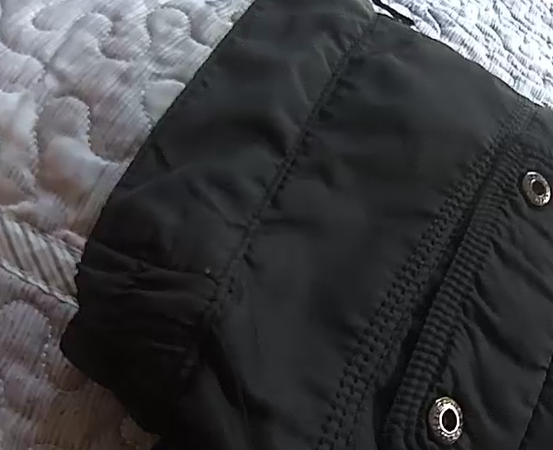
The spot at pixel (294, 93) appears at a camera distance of 14 centimetres.
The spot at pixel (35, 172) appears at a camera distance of 15 centimetres.
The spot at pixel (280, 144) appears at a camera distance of 13 centimetres.
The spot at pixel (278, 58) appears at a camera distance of 14 centimetres.
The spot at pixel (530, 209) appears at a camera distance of 14 centimetres.
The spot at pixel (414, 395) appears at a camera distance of 11 centimetres.
